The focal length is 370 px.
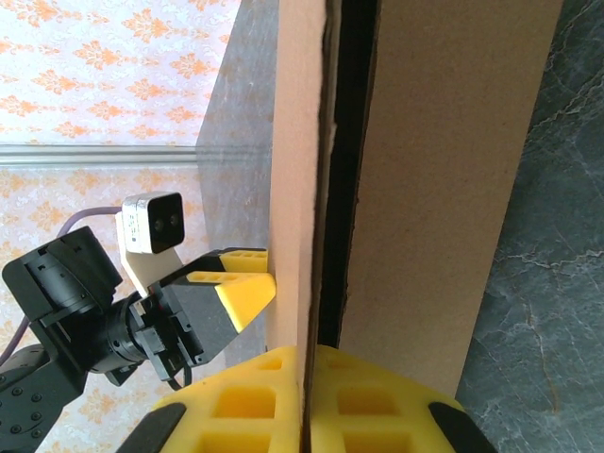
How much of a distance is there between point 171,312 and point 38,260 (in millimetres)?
118

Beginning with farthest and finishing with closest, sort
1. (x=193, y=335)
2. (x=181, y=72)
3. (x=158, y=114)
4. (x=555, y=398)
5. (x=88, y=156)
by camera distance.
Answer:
(x=88, y=156)
(x=158, y=114)
(x=181, y=72)
(x=193, y=335)
(x=555, y=398)

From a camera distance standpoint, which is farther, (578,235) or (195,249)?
(195,249)

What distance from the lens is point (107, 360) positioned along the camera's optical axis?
0.996 ft

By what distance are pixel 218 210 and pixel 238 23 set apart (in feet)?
0.955

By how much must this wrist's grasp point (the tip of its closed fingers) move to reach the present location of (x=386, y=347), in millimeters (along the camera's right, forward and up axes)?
(31, 51, -14)

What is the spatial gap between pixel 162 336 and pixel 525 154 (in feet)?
0.785

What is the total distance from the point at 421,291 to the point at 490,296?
44mm

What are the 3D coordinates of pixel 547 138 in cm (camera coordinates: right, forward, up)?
(8.9, 13.4, 3.1)

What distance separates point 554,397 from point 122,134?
77.3 cm

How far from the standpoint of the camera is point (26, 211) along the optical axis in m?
0.682

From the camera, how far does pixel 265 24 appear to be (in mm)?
366

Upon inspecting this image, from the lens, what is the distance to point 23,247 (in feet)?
2.180

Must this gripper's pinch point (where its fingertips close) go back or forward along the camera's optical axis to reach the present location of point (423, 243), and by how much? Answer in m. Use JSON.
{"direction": "forward", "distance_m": 0.040}

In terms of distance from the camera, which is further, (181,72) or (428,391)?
(181,72)

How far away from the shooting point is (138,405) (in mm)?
666

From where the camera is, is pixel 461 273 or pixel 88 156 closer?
pixel 461 273

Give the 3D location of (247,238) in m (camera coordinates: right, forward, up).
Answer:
(-0.076, 0.481, -0.019)

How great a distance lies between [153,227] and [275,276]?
96 millimetres

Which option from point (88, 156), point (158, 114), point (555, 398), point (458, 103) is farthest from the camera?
point (88, 156)

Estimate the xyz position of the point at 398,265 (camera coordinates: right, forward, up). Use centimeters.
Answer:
(3.4, 13.5, -1.5)

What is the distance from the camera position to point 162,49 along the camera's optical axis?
20.39 inches

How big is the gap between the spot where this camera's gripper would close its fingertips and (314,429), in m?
0.036

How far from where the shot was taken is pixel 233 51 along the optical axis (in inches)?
18.43

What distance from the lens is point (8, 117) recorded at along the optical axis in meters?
0.602

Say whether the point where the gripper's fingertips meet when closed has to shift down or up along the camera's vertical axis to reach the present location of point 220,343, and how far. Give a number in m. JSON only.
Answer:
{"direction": "down", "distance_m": 0.045}

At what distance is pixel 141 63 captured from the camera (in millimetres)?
538
